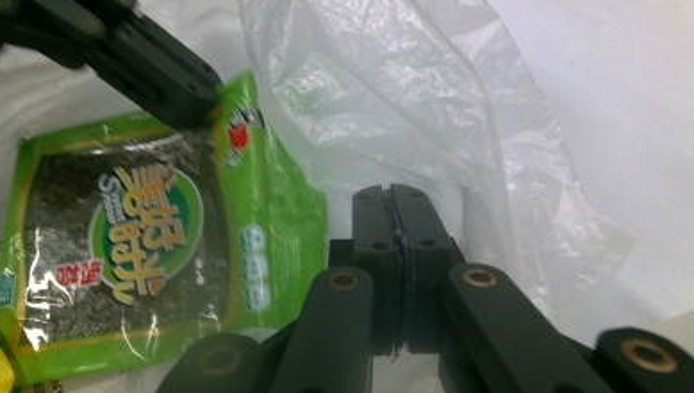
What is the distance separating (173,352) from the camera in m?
0.142

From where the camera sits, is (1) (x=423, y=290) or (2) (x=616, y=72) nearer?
(1) (x=423, y=290)

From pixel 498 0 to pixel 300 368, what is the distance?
0.244 metres

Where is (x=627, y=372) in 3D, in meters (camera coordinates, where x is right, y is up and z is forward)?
(0.038, -0.024, 0.051)

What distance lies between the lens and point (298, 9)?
15.4cm

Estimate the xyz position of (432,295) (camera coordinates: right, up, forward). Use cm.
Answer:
(1.7, -2.0, 7.7)

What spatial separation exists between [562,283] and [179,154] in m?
0.160

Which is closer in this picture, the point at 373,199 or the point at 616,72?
the point at 373,199

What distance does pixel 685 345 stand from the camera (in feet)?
0.434

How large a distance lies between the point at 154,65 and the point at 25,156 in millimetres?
91

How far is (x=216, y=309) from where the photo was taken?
139 mm

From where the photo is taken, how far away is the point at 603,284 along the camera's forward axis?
0.479 feet

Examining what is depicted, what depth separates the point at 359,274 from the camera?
0.233 feet

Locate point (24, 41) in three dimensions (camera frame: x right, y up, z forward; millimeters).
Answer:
(-104, 50, 126)

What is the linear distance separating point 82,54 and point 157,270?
81 millimetres

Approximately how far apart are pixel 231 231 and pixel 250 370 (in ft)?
0.299

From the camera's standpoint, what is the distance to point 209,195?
14.8cm

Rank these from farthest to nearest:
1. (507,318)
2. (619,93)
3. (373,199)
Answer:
(619,93), (373,199), (507,318)

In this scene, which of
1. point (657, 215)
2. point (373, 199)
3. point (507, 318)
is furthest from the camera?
point (657, 215)

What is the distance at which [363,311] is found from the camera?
0.062 metres

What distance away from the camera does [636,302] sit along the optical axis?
0.147 metres

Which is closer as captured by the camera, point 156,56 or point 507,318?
point 507,318
